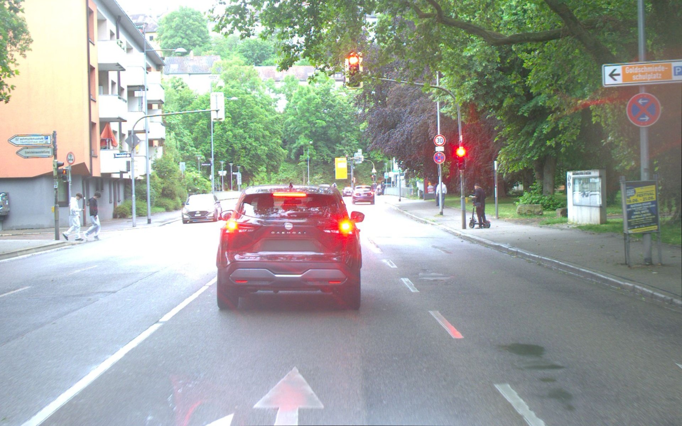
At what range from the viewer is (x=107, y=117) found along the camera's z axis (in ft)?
200

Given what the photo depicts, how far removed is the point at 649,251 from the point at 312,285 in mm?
13171

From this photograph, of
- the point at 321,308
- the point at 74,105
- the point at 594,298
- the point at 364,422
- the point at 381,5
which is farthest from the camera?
the point at 74,105

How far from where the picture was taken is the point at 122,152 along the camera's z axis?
62.1 metres

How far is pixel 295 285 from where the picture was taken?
14.5 metres

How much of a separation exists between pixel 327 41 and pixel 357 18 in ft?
8.50

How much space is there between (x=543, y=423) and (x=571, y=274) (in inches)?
584

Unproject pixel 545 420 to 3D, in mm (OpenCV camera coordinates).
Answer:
(1393, 1417, 8191)

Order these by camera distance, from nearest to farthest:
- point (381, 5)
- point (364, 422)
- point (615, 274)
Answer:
point (364, 422)
point (615, 274)
point (381, 5)

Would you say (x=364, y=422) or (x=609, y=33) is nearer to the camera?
(x=364, y=422)

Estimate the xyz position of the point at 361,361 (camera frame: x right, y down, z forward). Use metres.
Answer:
(0.20, 1.37, 10.98)

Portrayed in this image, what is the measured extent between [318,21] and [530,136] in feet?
81.5

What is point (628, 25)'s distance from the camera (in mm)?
32672

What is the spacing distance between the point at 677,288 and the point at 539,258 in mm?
9745

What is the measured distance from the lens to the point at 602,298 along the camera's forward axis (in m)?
17.6

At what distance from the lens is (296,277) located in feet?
47.6

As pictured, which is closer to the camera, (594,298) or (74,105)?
(594,298)

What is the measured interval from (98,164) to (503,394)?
49736 millimetres

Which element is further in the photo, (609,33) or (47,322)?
(609,33)

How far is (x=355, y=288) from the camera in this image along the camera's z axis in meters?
14.6

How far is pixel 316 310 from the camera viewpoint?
52.0 ft

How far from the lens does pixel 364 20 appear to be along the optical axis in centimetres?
3460

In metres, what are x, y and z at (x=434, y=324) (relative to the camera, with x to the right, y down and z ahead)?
(1.13, 1.35, 14.31)
